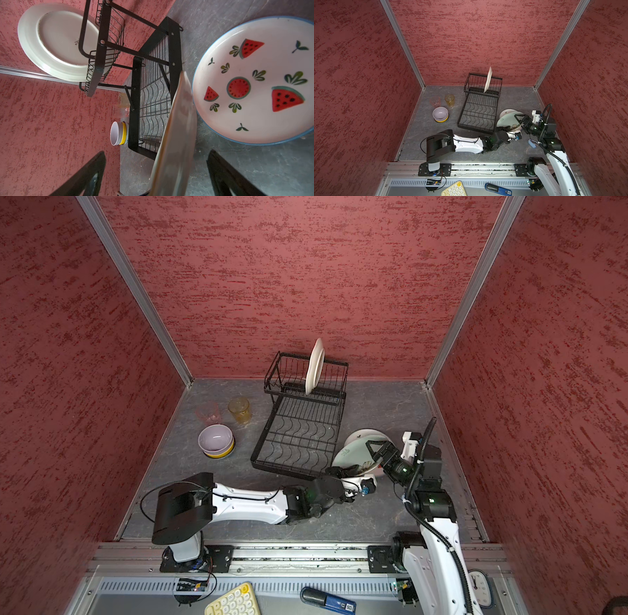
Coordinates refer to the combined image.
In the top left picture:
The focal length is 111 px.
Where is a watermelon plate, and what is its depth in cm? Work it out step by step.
Pixel: (254, 81)
Endpoints: (253, 20), (253, 144)
Apparent size = 144 - 20 = 124 px
Real size ≈ 19.9 cm
Distance = focal length · real size / apparent size = 111 · 19.9 / 124 = 17.8 cm
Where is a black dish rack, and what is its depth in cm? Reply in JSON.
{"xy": [153, 85], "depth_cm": 46.3}
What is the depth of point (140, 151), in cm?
42.7
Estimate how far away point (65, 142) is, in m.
0.695
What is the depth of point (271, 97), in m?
0.174
